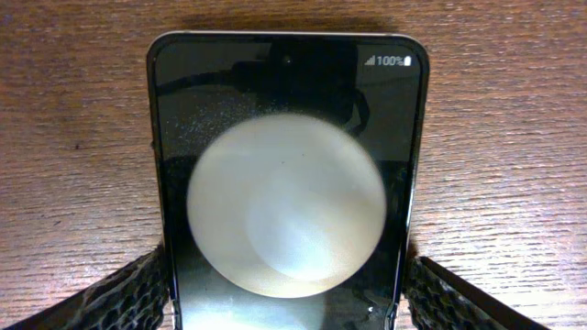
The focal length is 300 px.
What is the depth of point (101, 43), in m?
0.08
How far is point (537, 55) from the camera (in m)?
0.08
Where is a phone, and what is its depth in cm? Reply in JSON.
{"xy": [229, 77], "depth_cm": 7.6}
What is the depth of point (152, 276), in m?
0.08
